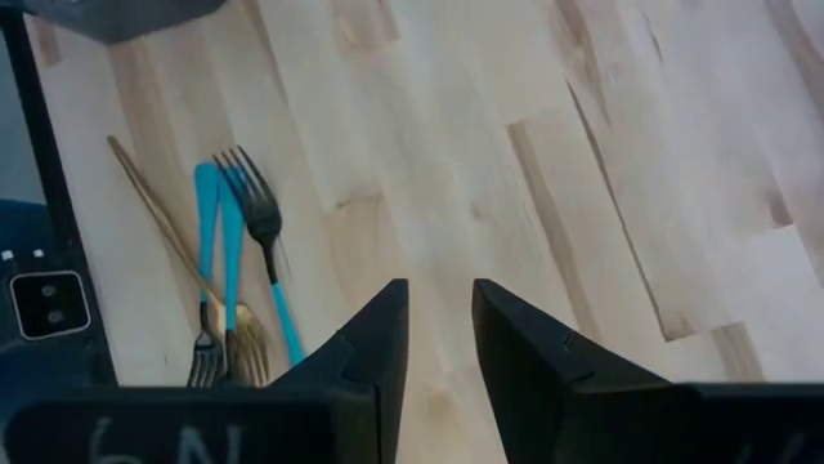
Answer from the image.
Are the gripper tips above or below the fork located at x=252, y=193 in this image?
below
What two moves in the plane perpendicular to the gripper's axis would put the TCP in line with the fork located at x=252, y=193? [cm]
left: 11.9 cm, down: 2.3 cm
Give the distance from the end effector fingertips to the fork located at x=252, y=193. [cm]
22.0 cm
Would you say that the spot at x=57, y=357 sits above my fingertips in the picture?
no
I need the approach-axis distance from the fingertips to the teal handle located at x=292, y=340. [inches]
5.5 in
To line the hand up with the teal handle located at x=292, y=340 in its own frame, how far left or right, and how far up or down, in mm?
left: 89 mm, down: 113 mm
